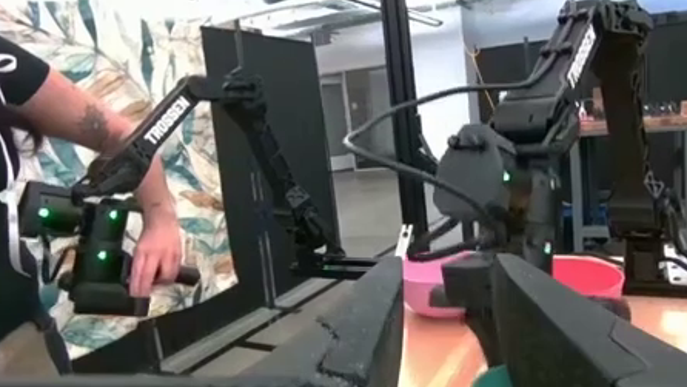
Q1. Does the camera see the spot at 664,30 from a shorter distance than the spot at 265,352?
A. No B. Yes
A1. A.

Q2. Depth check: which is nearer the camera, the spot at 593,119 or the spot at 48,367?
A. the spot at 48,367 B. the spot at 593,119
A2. A.

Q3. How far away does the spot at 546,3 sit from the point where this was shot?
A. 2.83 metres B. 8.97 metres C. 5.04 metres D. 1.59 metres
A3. C.

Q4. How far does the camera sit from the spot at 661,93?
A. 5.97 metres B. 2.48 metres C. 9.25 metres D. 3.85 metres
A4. D.

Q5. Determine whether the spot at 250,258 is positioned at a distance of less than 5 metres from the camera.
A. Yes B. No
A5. A.

